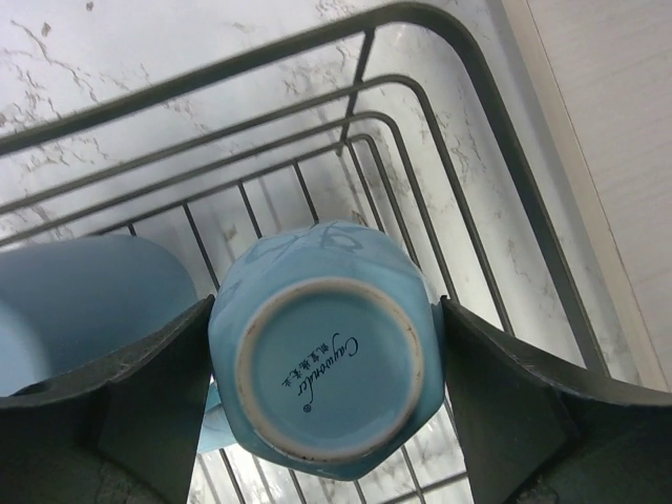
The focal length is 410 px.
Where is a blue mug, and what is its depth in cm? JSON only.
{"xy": [326, 320], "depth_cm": 10.2}
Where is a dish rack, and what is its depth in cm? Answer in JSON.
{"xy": [362, 25], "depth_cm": 12.0}
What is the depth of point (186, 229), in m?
0.232
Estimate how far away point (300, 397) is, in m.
0.103
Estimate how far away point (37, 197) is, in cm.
15.2
